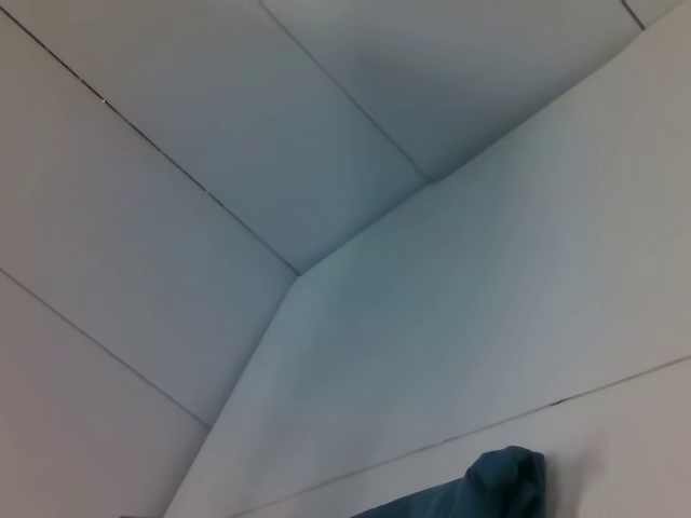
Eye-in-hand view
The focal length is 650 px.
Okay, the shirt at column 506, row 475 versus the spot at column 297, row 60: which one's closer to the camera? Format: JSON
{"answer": "shirt at column 506, row 475"}
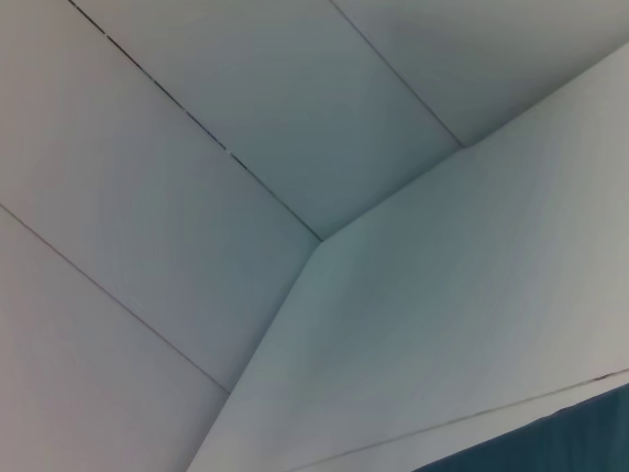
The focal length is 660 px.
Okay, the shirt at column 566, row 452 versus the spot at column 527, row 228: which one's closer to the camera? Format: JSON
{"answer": "shirt at column 566, row 452"}
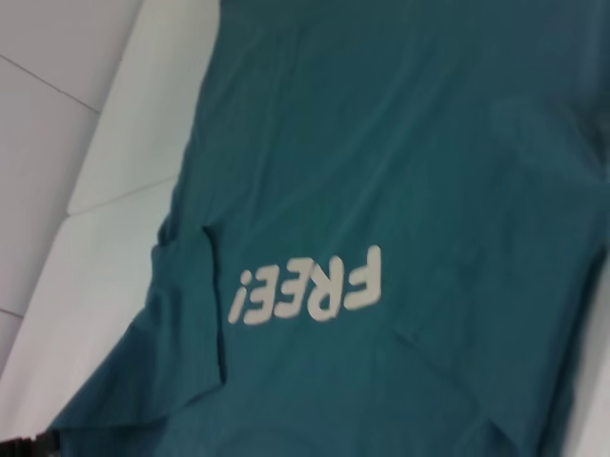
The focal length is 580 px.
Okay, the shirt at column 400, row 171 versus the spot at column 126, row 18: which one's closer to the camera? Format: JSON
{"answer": "shirt at column 400, row 171"}
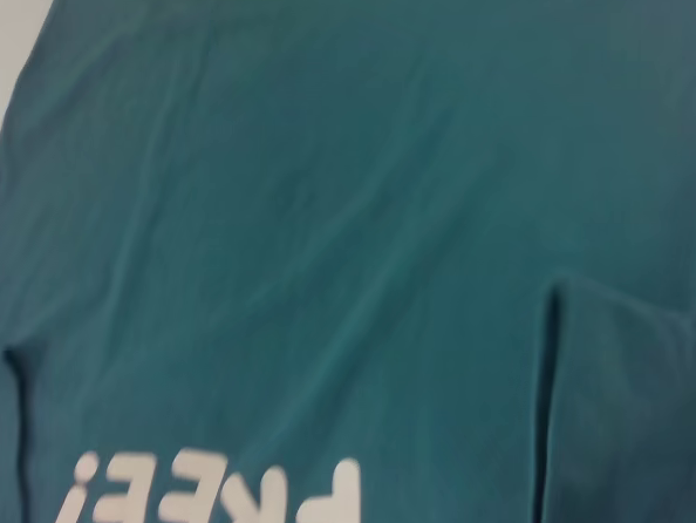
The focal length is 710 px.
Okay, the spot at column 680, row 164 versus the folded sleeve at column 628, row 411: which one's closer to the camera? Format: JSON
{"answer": "folded sleeve at column 628, row 411"}
